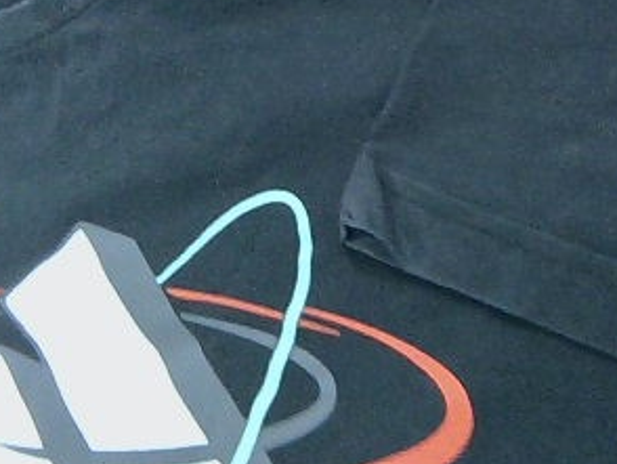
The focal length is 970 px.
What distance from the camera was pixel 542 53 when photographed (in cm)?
27.2

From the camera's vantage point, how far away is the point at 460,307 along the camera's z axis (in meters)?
0.275

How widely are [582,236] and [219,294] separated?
0.366 ft

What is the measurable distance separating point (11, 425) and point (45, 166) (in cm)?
8.5

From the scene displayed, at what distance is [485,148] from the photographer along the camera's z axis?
0.905ft

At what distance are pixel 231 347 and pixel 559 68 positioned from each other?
12.7 centimetres

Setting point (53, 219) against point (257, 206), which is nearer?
point (257, 206)

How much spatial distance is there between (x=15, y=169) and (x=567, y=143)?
0.189 m

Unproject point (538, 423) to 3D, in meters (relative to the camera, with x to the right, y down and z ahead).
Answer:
(0.061, 0.050, 0.261)

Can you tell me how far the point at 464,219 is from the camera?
0.275 meters

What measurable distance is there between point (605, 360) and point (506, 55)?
8.9 cm

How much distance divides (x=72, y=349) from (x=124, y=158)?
0.064 meters

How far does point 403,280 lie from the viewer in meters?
0.283

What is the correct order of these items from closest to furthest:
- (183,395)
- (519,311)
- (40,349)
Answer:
(519,311) < (183,395) < (40,349)

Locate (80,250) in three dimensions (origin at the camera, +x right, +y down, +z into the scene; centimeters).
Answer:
(-7.5, 0.6, 32.5)

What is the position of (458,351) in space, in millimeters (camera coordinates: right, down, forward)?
(42, 33, 273)

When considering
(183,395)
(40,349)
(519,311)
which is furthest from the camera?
(40,349)

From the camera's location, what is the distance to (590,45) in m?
0.265

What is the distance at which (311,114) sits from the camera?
0.303 m

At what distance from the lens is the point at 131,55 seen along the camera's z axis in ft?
1.090

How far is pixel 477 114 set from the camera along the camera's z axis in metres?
0.279

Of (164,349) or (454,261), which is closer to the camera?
(454,261)

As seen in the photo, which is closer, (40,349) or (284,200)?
(284,200)
